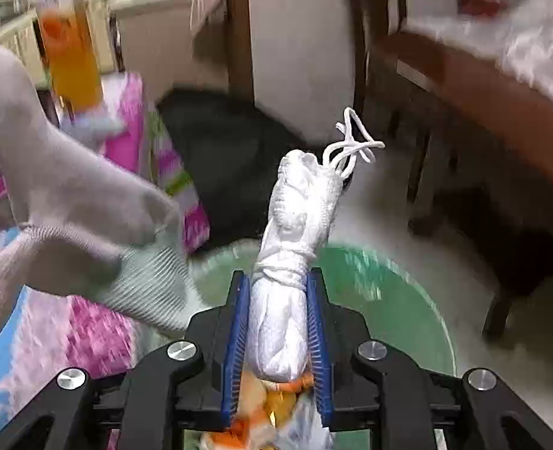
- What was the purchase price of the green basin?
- The price of the basin cannot be determined from the photo.
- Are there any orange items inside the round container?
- Yes, there are.
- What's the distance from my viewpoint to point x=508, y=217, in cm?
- 104.7 centimetres
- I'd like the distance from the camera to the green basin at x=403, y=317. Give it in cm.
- 31.4 centimetres
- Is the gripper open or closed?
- The gripper is closed around an object.
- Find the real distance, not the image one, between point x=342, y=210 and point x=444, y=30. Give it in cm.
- 82.5 centimetres
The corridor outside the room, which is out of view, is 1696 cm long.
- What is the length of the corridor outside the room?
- The corridor is 1696 cm long.
